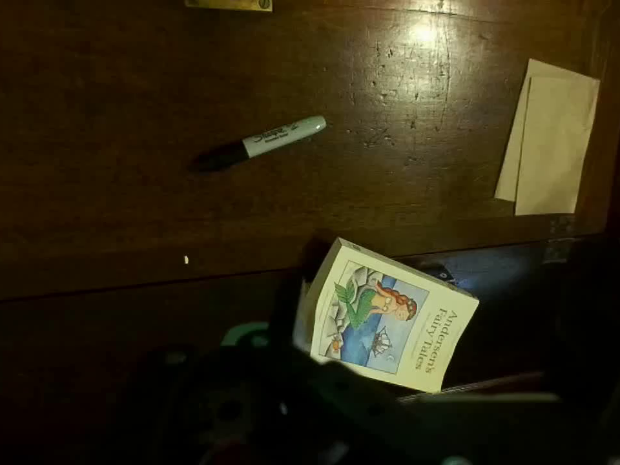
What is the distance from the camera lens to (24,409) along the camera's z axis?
0.542 m

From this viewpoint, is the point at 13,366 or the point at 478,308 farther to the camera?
the point at 478,308

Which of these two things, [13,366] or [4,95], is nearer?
[4,95]

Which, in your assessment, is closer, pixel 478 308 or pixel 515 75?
pixel 515 75

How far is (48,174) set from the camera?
17.92 inches

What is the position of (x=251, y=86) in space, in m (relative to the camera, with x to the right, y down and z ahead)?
(-0.055, -0.140, 0.461)

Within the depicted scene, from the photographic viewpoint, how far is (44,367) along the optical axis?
0.528 meters

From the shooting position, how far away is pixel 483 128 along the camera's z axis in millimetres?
531

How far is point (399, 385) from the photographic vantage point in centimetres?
55.0

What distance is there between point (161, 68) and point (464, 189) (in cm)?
35.1

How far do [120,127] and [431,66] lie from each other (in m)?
0.314

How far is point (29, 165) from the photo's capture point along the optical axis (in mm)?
448

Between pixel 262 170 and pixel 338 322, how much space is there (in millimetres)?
179

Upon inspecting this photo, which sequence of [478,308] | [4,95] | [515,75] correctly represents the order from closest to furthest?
1. [4,95]
2. [515,75]
3. [478,308]

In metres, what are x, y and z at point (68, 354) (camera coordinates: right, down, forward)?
(-0.257, 0.131, 0.527)

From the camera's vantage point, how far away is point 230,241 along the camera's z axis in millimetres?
517

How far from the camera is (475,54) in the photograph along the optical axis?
0.497 metres

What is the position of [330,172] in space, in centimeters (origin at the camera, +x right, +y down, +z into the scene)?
(2.2, -6.4, 51.1)

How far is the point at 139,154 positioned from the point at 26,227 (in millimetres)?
126

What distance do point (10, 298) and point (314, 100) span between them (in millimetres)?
359

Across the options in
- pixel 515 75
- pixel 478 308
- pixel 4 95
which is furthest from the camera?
pixel 478 308

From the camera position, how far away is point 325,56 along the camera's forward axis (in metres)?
0.465

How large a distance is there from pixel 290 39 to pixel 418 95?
0.147 metres
